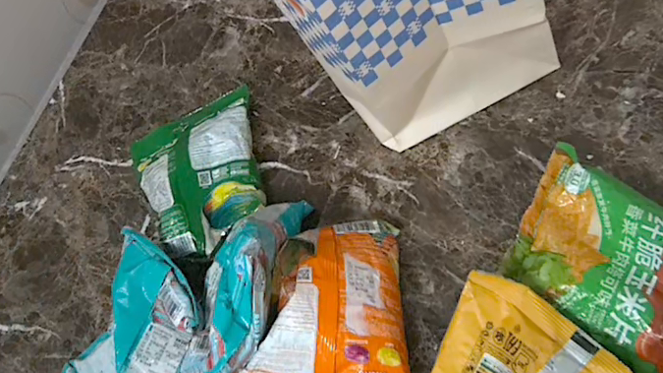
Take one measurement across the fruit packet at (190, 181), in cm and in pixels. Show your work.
Real size ≈ 10.3 cm
Edges: (146, 197), (254, 160)
Size in the image = √((254 − 146)² + (197 − 160)²) = 114 px
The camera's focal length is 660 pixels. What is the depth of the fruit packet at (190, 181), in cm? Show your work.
Depth = focal length × real size ÷ size in the image = 660 × 10.3 ÷ 114 = 59.6 cm
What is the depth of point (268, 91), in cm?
67.0
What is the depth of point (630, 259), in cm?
43.1
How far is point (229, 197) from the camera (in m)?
0.589
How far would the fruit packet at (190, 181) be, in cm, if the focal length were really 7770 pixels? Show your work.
Depth = focal length × real size ÷ size in the image = 7770 × 10.3 ÷ 114 = 702.0 cm
